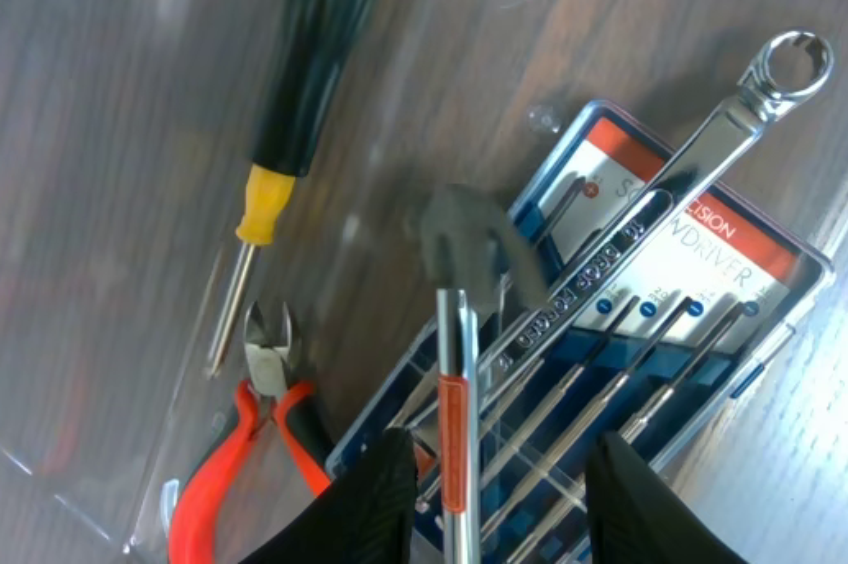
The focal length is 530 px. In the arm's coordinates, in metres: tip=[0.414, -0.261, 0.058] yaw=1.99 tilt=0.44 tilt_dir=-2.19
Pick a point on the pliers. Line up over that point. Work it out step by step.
Pliers: pixel (273, 389)
Spot straight below the gripper: (538, 386)
Gap right in the picture ≈ -0.086 m
Gap up in the picture ≈ -0.011 m
Picture right, in the arm's axes = (cos(yaw), sin(yaw)) = (cos(1.99), sin(1.99)) = (-0.407, 0.913)
Picture up, in the arm's axes = (-sin(yaw), cos(yaw)) = (-0.913, -0.407)
Move = gap right * picture right + gap up * picture up = -0.086 * (-0.407, 0.913) + (-0.011) * (-0.913, -0.407) = (0.045, -0.074) m
Target = tip + move = (0.414, -0.261) + (0.045, -0.074) = (0.459, -0.335) m
Distance to move = sqrt(0.045^2 + (-0.074)^2) = 0.087 m
Lined up before the move (within 0.02 m)? 0.087 >= 0.02, so no
